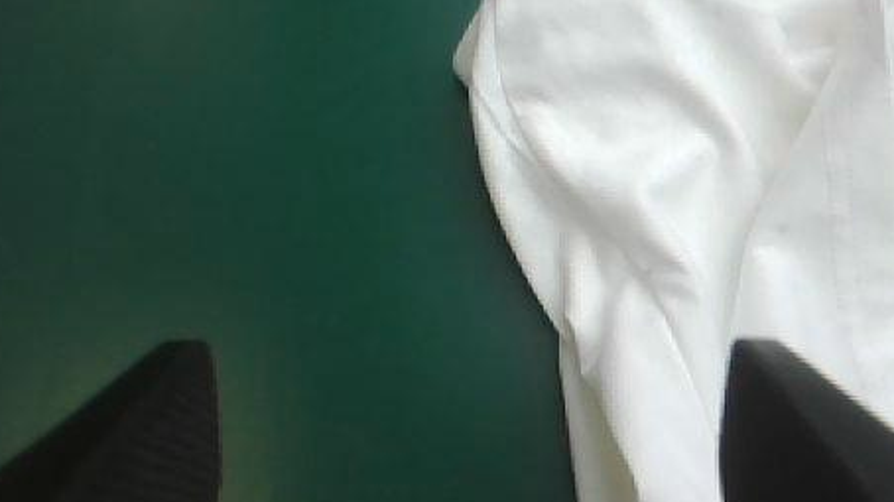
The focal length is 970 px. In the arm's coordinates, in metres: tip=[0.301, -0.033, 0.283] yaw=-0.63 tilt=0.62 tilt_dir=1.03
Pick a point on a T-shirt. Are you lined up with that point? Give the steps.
T-shirt: pixel (796, 113)
Going straight down, the gripper lands at: (517, 404)
Gap right in the picture ≈ 0.099 m
Gap up in the picture ≈ 0.095 m
Picture right, in the arm's axes = (cos(yaw), sin(yaw)) = (cos(-0.63), sin(-0.63)) = (0.808, -0.589)
Picture up, in the arm's axes = (-sin(yaw), cos(yaw)) = (0.589, 0.808)
Move = gap right * picture right + gap up * picture up = 0.099 * (0.808, -0.589) + 0.095 * (0.589, 0.808) = (0.136, 0.018) m
Target = tip + move = (0.301, -0.033) + (0.136, 0.018) = (0.437, -0.015) m
Length of the move = sqrt(0.136^2 + 0.018^2) = 0.137 m
Lined up (within 0.02 m)? 0.137 >= 0.02, so no
